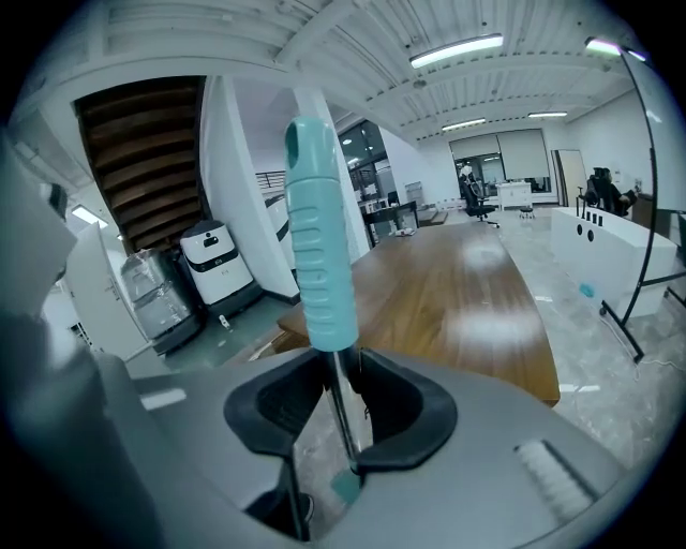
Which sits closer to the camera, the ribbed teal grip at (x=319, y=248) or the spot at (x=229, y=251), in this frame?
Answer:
the ribbed teal grip at (x=319, y=248)
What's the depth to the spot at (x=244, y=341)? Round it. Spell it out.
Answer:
four feet
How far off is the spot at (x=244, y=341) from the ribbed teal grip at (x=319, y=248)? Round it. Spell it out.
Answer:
five feet
